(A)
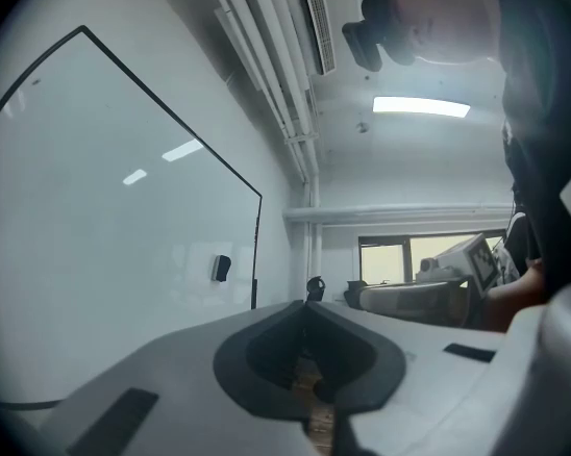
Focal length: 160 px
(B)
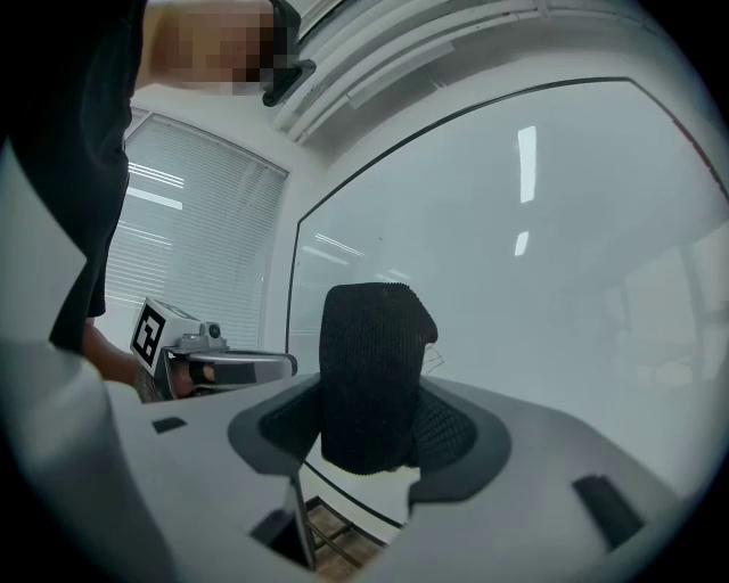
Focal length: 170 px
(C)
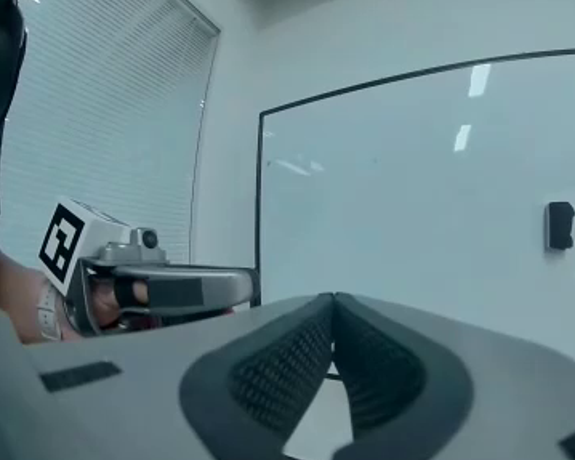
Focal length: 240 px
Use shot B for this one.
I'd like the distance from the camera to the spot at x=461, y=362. 0.22 metres
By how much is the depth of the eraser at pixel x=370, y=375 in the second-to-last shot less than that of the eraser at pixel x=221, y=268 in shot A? 0.61 metres
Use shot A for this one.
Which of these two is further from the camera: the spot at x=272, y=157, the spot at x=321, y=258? the spot at x=321, y=258
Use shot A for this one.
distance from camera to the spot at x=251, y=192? 1.02 metres
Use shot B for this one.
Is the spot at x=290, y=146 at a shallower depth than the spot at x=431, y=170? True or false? false
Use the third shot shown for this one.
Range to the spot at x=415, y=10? 0.80 metres
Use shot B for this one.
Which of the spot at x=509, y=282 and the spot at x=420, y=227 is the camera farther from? the spot at x=420, y=227
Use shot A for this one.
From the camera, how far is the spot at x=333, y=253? 2.46 metres
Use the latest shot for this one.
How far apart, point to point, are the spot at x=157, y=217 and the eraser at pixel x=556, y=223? 1.29 metres
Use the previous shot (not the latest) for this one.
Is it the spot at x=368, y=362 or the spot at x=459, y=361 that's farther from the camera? the spot at x=459, y=361
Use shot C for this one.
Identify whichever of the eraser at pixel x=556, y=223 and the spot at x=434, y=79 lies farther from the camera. the spot at x=434, y=79
